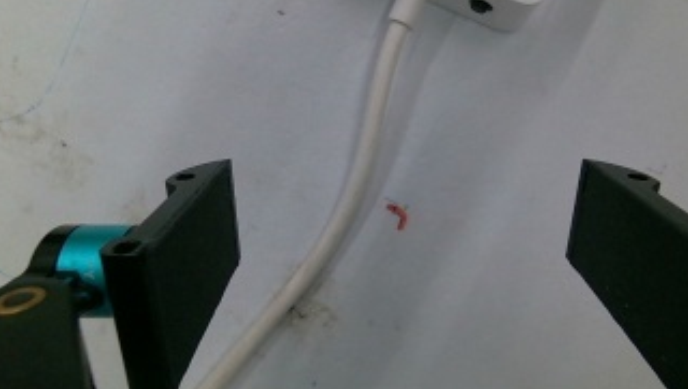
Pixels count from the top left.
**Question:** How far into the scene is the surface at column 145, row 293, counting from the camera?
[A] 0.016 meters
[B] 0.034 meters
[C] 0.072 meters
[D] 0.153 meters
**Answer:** [C]

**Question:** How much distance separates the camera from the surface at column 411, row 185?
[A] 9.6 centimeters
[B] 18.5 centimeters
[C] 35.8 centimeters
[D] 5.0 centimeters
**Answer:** [B]

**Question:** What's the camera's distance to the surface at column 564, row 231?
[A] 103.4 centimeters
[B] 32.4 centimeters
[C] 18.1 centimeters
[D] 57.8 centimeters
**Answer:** [C]

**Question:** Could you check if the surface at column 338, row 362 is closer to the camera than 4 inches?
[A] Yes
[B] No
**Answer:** [B]

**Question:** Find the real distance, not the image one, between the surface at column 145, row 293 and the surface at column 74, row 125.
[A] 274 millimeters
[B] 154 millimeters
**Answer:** [B]

